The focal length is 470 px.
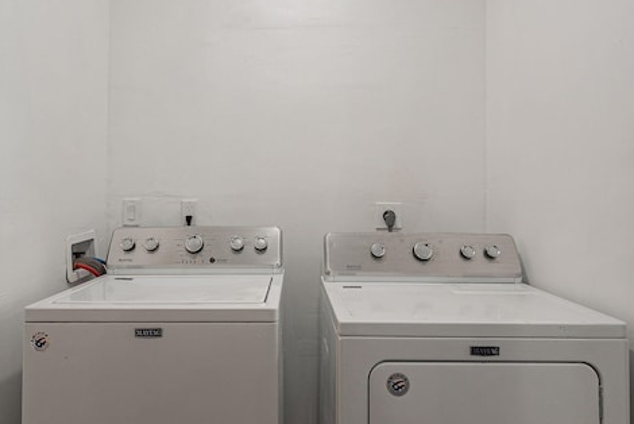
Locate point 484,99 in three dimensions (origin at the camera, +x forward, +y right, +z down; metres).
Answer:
(2.04, 0.72, -0.49)

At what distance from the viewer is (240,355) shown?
116cm

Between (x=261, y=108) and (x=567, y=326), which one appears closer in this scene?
(x=567, y=326)

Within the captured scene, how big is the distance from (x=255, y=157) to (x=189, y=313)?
0.97 m

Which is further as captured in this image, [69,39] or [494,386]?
[69,39]

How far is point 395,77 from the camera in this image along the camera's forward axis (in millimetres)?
2017

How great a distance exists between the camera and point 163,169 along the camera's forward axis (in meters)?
1.99

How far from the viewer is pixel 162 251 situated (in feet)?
5.71

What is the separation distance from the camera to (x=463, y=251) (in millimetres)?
1750

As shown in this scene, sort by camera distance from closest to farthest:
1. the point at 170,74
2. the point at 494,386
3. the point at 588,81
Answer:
the point at 494,386 → the point at 588,81 → the point at 170,74

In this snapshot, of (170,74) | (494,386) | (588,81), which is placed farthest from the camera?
(170,74)

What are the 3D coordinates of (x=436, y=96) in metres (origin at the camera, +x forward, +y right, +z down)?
(2.03, 0.51, -0.50)

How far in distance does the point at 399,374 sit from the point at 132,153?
57.3 inches

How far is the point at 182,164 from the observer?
1.99 m

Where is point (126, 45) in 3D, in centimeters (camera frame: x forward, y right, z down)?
(198, -83, -72)

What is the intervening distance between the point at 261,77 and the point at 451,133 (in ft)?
2.79

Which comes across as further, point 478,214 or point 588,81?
point 478,214

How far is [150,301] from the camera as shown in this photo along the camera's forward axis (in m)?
1.24

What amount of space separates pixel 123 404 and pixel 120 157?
1.15 m

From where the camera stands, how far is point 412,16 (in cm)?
201

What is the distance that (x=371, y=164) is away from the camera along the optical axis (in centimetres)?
202

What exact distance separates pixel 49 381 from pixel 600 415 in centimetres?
128

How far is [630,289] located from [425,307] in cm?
48
